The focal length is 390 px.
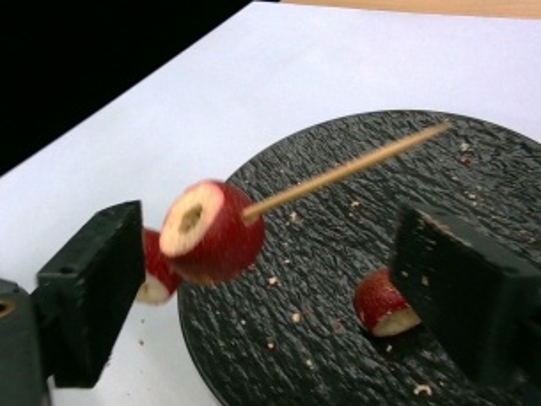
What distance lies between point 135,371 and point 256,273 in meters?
0.09

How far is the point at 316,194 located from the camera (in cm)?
25.0

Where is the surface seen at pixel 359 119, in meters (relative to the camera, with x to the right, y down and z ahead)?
(0.059, -0.057, 0.267)

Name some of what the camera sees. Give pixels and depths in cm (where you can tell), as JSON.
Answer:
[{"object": "red fruit slice", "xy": [210, 233], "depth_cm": 10.2}, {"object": "black plate", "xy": [502, 167], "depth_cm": 21.1}, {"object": "thin wooden skewer", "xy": [343, 171]}]

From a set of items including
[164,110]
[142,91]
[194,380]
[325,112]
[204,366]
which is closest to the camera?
[204,366]

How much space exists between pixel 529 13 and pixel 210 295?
36.3cm

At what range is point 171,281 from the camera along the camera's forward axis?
132 millimetres

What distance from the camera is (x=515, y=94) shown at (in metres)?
0.27

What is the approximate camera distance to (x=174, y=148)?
363 mm

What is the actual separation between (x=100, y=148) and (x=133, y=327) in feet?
0.81

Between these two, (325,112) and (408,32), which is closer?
(325,112)

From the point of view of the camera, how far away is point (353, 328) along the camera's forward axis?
18.5 cm

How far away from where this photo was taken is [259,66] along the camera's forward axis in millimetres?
418

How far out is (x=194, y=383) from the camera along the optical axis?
7.92 inches

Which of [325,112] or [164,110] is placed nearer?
[325,112]

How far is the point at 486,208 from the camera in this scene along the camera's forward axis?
204mm

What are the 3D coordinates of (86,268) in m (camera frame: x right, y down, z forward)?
(-0.033, 0.012, 0.066)

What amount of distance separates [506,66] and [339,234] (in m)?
0.19
